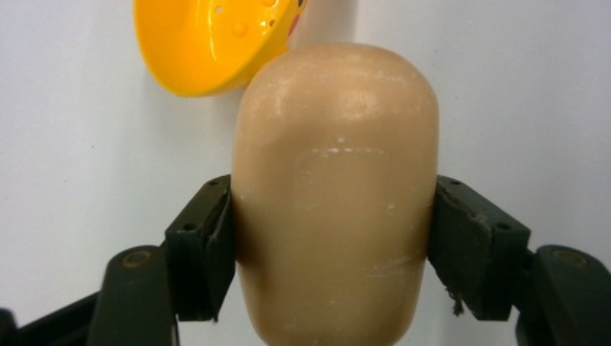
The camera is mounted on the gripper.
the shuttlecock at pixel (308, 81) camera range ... Not in frame.
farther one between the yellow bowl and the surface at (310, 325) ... The yellow bowl.
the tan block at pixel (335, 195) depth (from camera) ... 8 cm.
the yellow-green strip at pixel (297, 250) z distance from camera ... Yellow-green strip not found.
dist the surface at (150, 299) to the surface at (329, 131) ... 5 cm.
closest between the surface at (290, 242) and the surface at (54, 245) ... The surface at (290, 242).
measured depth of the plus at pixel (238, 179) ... Plus not visible.
